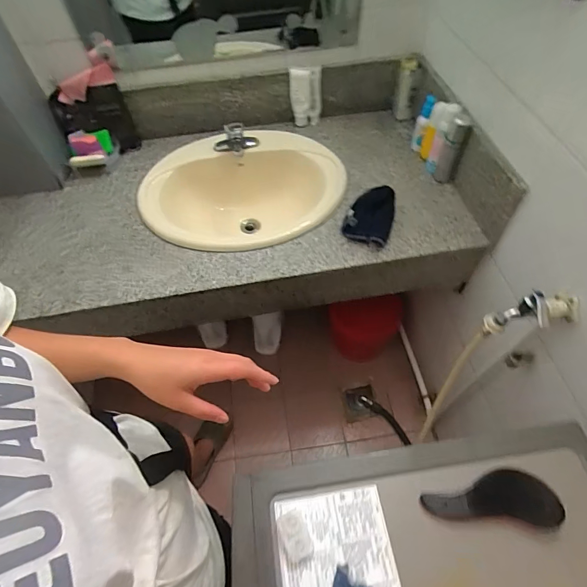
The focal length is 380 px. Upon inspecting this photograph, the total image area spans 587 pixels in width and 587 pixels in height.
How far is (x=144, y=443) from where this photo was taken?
471 millimetres

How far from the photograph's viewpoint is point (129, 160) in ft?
3.61

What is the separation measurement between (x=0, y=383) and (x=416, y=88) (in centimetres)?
115.7

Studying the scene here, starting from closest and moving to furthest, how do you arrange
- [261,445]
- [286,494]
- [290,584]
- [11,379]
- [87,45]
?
[11,379]
[290,584]
[286,494]
[87,45]
[261,445]

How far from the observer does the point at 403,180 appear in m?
1.00

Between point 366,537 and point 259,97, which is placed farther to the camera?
point 259,97

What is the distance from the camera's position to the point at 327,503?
54.7 cm

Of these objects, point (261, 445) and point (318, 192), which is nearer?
point (318, 192)

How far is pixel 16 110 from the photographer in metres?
0.86

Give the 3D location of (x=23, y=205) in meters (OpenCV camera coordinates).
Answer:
(-0.707, -0.231, 0.997)

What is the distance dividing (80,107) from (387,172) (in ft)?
2.80

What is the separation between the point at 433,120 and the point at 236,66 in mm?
546

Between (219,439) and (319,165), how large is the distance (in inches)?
40.75

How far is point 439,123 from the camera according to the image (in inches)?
36.35

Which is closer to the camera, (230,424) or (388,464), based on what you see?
(388,464)

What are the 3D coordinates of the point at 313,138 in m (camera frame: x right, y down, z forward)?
(0.060, -0.465, 1.146)

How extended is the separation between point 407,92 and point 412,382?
100.6 centimetres

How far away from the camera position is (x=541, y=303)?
0.63 metres

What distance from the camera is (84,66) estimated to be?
38.36 inches

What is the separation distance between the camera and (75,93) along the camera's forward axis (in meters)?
1.02

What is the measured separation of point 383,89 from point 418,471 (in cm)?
104.9

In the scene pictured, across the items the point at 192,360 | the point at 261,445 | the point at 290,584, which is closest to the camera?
the point at 192,360

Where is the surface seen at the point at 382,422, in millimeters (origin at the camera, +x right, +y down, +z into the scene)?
(330, 476, 1406)
